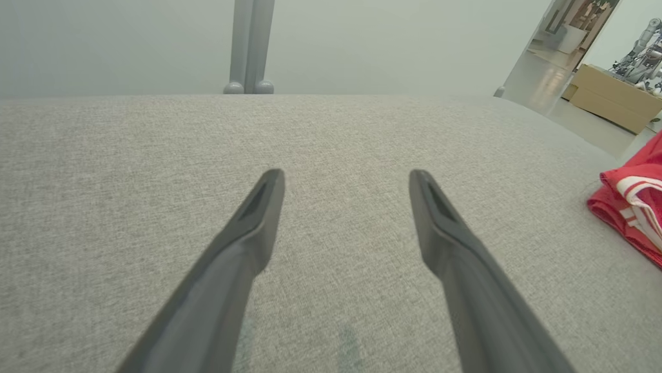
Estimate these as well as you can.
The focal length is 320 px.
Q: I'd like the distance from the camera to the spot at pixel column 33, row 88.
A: 0.450 m
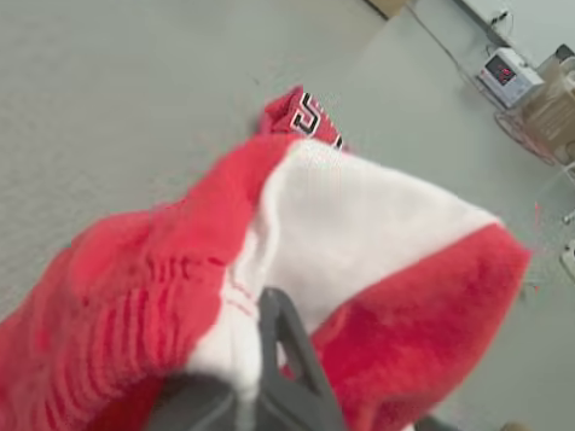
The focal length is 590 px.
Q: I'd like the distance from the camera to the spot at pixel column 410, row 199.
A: 0.111 m
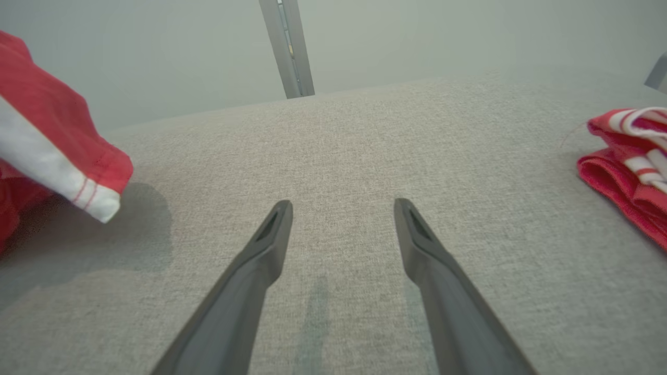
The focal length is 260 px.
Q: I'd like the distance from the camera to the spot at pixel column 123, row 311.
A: 0.138 m
